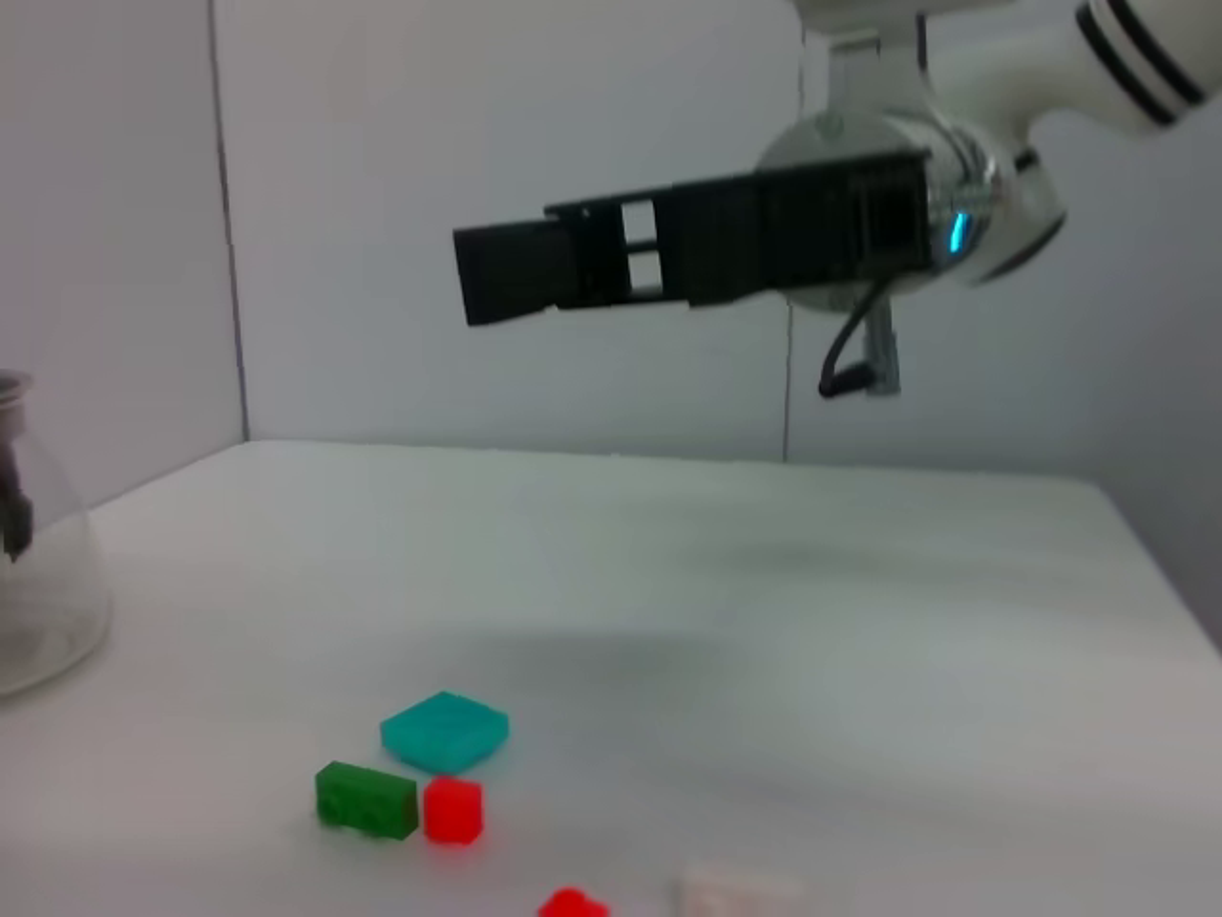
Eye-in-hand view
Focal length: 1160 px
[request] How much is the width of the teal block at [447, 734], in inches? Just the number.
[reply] 1.4
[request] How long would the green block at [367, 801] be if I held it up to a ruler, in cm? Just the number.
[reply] 3.3
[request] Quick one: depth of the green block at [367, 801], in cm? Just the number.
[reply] 35.4
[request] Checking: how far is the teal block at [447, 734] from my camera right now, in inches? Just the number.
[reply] 15.5
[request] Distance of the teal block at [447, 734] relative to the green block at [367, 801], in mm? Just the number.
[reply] 45
